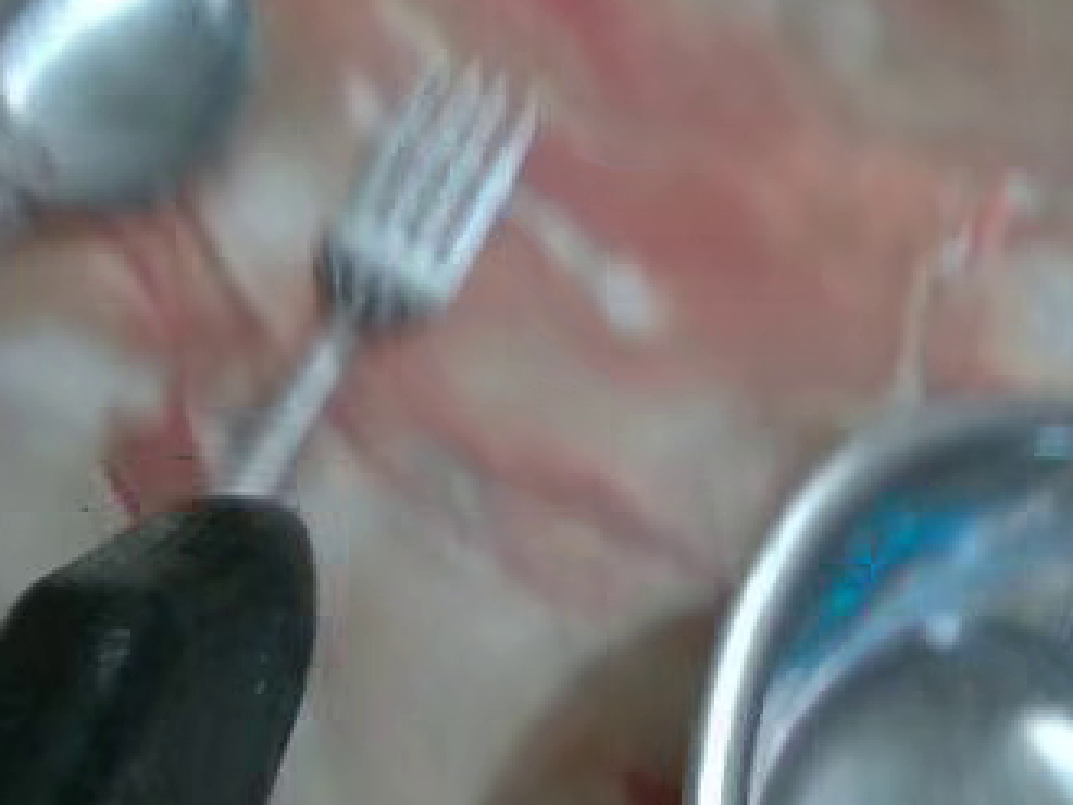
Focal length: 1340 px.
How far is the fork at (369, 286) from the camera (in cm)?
21.2
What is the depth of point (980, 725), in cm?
21.5
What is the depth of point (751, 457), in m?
0.238
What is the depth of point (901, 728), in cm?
20.7
